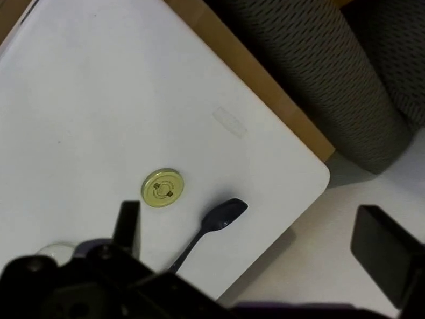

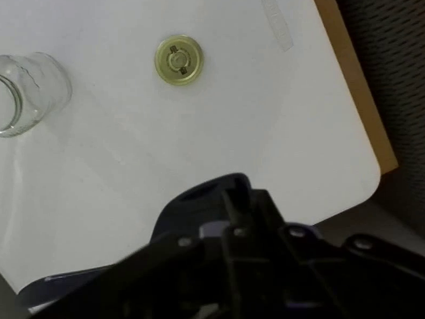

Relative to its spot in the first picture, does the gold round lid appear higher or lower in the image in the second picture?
higher

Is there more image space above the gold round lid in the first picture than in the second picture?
yes

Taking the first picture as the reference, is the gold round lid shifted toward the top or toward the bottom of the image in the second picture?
toward the top

